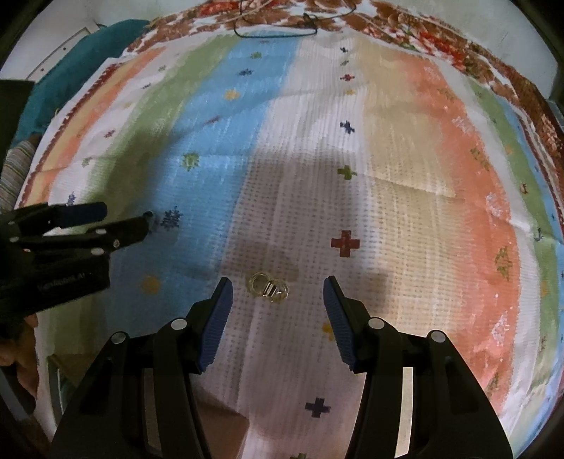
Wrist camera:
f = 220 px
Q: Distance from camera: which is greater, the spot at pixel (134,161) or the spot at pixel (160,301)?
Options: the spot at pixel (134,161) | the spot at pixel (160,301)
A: the spot at pixel (134,161)
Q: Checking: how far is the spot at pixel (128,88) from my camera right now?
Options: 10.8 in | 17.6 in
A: 10.8 in
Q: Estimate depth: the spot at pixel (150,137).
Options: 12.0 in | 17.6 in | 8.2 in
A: 8.2 in
